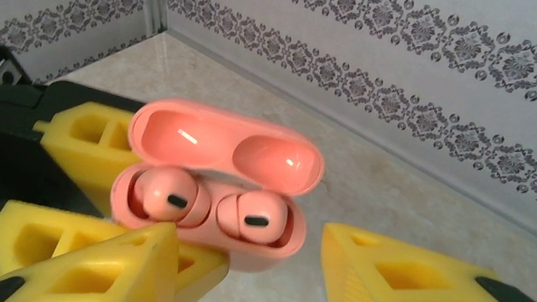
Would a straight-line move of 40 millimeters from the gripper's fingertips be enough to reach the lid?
yes

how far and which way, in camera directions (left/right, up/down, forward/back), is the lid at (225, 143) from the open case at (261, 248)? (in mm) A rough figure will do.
11 millimeters to the left, 30 millimeters up and 2 millimeters forward

